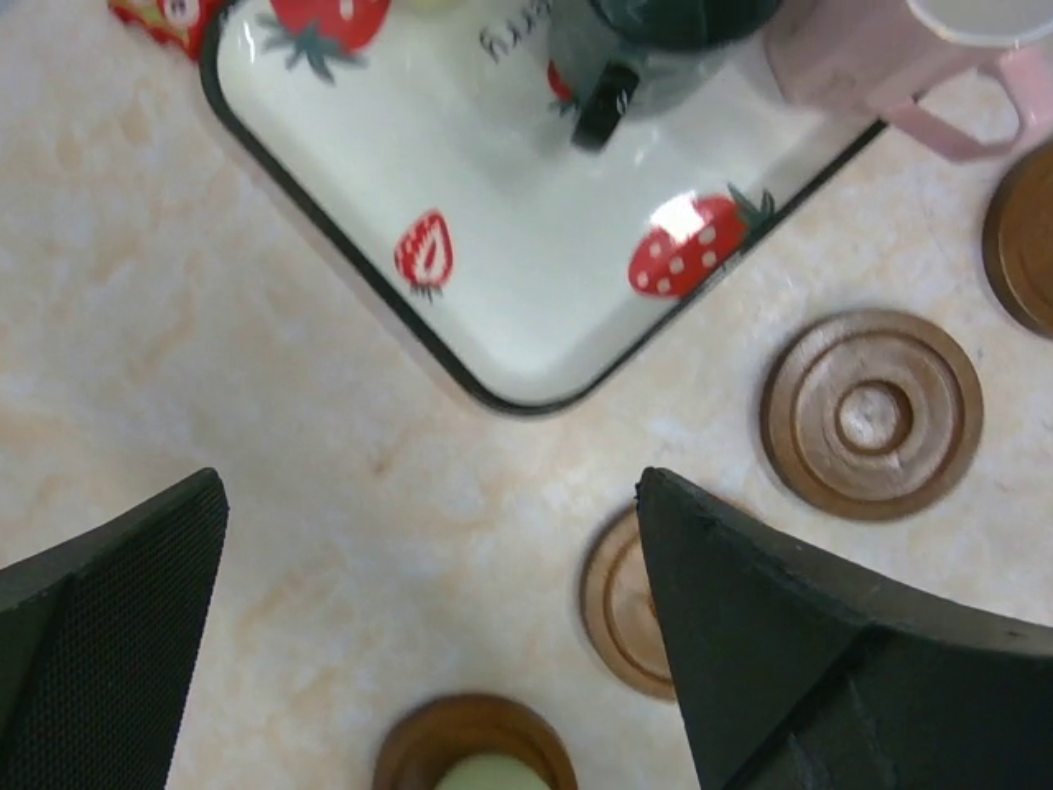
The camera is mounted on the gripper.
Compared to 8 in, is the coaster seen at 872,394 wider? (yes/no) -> No.
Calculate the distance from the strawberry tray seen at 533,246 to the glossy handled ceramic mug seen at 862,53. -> 6.3 in.
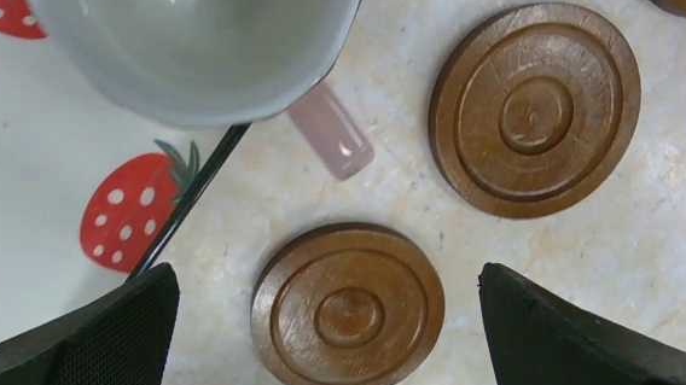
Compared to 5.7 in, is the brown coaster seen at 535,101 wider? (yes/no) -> No.
